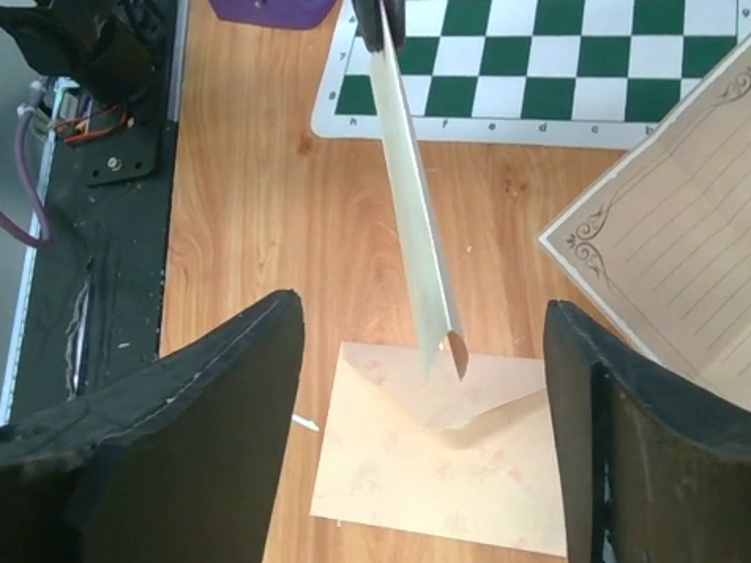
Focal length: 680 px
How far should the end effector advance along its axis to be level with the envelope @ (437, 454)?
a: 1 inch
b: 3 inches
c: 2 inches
b: 3 inches
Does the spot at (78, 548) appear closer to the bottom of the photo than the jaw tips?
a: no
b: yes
b: yes
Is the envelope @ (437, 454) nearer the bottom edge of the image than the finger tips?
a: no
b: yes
b: yes
